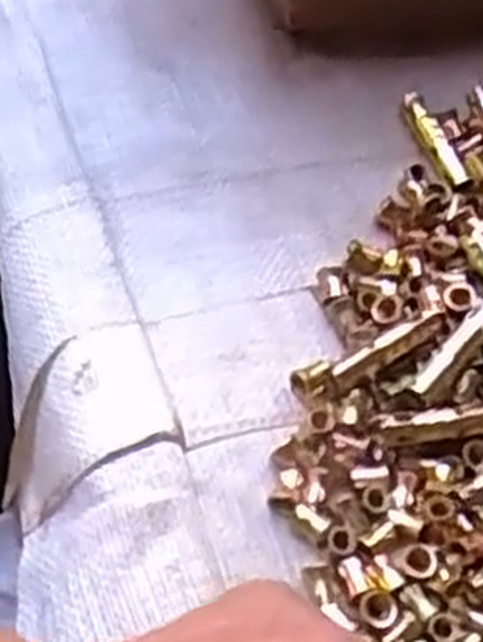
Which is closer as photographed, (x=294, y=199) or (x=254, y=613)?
(x=254, y=613)

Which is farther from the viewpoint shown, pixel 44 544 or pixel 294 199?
pixel 294 199

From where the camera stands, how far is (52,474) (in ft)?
1.07

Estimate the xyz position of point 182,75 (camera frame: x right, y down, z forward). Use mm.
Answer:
(-21, -87, 396)

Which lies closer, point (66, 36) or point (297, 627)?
point (297, 627)

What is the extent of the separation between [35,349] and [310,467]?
91 millimetres

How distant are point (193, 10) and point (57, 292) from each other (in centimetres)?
12.9

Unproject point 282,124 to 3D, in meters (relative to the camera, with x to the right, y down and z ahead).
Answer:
(0.014, -0.070, 0.395)

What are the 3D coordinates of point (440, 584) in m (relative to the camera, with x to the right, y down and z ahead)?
(0.054, 0.071, 0.307)

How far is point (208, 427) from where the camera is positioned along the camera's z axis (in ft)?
1.08

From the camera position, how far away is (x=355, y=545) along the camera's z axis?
311 mm

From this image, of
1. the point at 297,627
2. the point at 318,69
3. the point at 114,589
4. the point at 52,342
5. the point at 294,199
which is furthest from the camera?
the point at 318,69

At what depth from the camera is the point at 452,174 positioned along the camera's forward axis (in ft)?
1.25

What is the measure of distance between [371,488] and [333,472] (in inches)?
0.45

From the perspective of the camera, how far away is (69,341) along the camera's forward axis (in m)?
0.33

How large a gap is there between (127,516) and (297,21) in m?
0.20

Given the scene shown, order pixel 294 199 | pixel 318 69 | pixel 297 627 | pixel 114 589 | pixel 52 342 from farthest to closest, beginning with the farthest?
pixel 318 69 > pixel 294 199 > pixel 52 342 > pixel 114 589 > pixel 297 627

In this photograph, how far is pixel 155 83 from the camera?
39.1cm

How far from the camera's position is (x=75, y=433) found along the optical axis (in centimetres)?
32.2

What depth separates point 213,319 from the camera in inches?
13.64

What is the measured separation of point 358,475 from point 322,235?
0.08 meters

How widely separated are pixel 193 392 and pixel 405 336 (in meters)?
0.07

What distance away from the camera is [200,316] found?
0.35 meters
